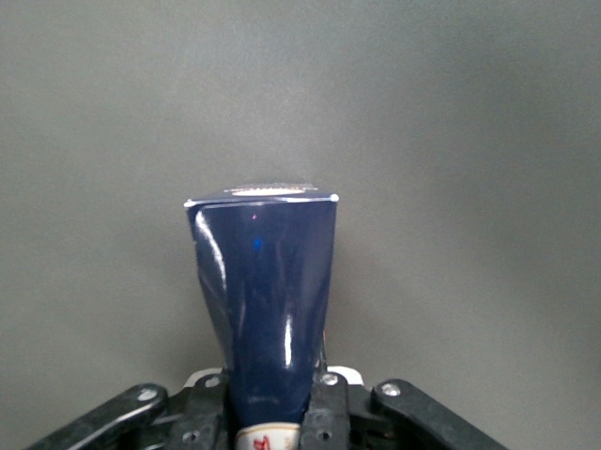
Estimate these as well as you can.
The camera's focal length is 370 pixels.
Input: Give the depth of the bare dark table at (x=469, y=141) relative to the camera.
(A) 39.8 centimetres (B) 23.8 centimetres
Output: B
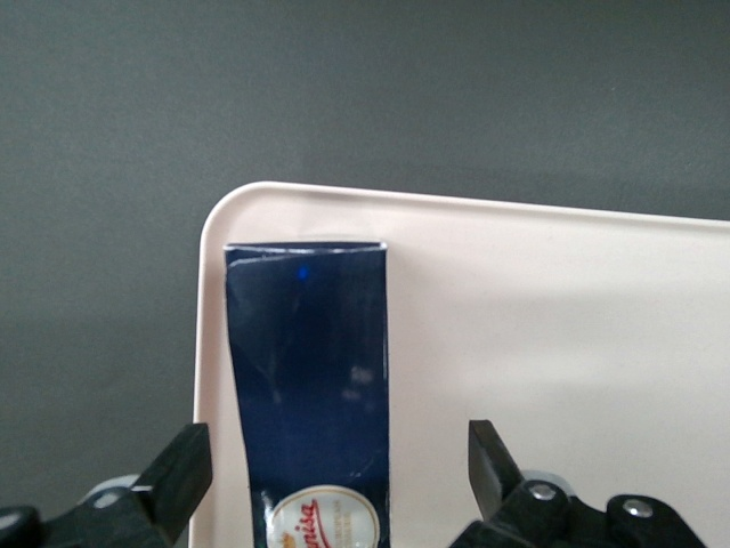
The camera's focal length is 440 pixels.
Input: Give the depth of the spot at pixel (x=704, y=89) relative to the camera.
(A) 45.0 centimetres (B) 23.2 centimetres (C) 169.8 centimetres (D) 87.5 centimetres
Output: B
